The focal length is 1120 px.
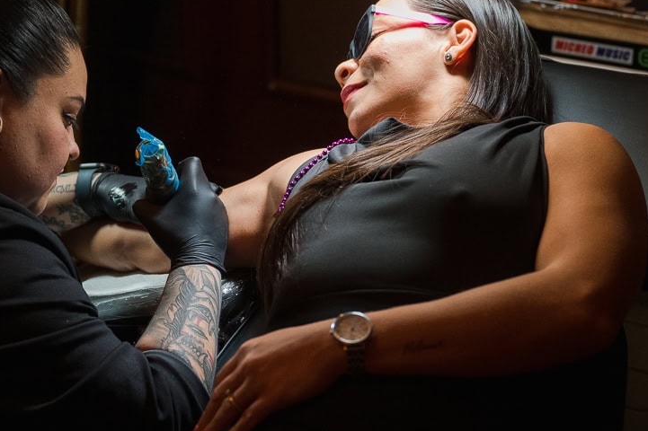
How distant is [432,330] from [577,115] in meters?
0.63

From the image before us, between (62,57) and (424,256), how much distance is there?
1.67 ft

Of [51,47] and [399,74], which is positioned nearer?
[51,47]

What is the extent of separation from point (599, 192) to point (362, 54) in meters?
0.53

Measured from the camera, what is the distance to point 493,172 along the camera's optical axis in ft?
4.65

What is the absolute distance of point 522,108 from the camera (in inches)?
66.2

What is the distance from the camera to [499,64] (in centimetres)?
170

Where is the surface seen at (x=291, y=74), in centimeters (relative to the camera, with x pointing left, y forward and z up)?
(9, 321, 41)

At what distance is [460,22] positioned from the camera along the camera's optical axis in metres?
1.74

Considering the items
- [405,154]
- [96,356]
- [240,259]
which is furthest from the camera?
[240,259]

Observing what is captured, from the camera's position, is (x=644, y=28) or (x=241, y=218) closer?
(x=241, y=218)

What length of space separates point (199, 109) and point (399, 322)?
7.20 ft

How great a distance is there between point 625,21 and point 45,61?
129cm

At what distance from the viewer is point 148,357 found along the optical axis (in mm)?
1351

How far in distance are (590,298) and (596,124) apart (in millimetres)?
516

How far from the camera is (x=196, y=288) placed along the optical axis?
5.11 feet

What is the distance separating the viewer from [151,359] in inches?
53.1

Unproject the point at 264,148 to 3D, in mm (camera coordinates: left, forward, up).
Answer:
(176, 3321, 198)

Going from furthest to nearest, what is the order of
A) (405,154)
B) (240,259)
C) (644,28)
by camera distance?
1. (644,28)
2. (240,259)
3. (405,154)

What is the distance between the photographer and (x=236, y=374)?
1.26 metres

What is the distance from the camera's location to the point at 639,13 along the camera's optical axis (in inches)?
87.8

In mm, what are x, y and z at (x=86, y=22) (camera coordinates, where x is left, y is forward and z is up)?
(577, 2712, 469)

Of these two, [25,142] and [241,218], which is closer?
[25,142]
